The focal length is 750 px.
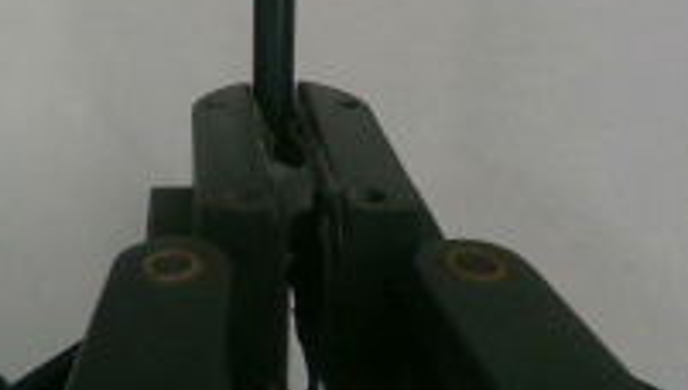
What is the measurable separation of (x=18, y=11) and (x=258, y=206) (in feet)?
0.377

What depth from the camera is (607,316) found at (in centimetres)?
16.7

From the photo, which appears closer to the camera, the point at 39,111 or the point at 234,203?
the point at 234,203

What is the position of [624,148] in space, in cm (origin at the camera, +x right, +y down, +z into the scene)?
(5.9, -1.1, 17.4)

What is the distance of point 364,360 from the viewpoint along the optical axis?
8.3 cm

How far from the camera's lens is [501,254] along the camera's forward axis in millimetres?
81

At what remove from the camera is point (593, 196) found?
17.1 centimetres

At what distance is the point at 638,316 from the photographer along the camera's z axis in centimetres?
16.8

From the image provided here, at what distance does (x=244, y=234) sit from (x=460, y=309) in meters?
0.023

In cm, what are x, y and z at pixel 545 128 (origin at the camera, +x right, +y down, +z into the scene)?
(4.3, -1.5, 17.3)

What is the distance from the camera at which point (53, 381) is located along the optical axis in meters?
0.064

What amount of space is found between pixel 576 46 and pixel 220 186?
0.394 ft

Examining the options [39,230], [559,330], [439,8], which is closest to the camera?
[559,330]

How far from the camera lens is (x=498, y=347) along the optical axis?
0.217ft

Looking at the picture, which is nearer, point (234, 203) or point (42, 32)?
point (234, 203)

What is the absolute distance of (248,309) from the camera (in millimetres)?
80

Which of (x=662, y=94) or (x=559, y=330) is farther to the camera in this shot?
(x=662, y=94)

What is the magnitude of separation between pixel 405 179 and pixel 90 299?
3.66 inches

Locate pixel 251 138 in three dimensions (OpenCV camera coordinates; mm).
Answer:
(-12, -7, 93)

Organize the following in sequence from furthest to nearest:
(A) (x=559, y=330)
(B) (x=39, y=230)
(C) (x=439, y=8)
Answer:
(C) (x=439, y=8) → (B) (x=39, y=230) → (A) (x=559, y=330)

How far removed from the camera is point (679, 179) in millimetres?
174

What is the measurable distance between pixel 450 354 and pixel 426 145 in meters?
0.103
